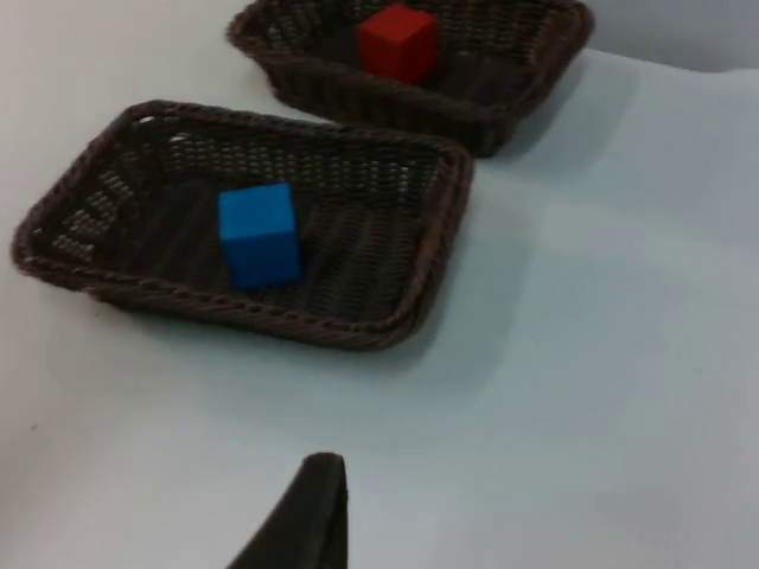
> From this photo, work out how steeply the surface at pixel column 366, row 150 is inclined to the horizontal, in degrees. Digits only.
72
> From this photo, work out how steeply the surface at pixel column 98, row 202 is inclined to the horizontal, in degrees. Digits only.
62
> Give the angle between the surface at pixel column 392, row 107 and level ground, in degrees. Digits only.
67
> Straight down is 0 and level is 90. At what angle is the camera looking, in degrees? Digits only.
43
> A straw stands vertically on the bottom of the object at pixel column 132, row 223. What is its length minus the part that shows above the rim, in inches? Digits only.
2.0
